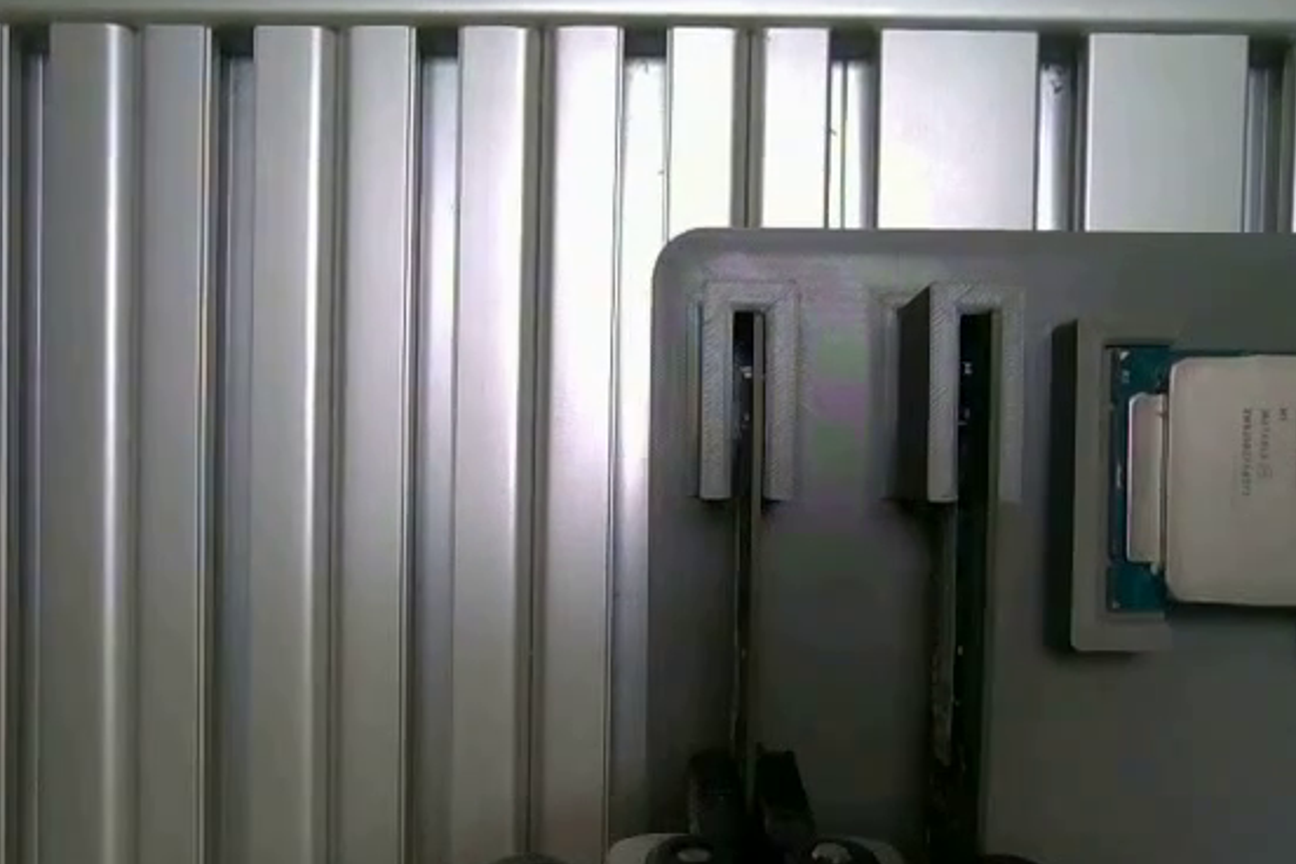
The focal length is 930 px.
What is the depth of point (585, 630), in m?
0.179
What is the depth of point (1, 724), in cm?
18.1
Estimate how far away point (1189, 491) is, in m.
0.153
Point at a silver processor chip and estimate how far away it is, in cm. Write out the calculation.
Location: (1280, 437)
Endpoints: (1274, 605), (1281, 356)
Size in pixels = √((1281 − 1274)² + (605 − 356)²) = 249 px
Actual size ≈ 4.2 cm
Distance = focal length × actual size ÷ size in pixels = 930 × 4.2 ÷ 249 = 15.7 cm
